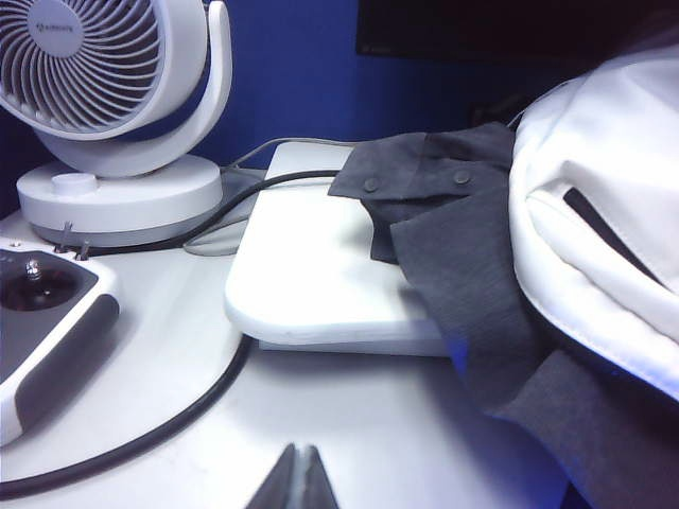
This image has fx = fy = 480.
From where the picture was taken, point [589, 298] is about 8.6 inches away.
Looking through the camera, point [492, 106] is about 22.6 inches away.
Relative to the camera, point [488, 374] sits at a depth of 9.3 inches.
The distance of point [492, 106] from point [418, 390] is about 15.2 inches.
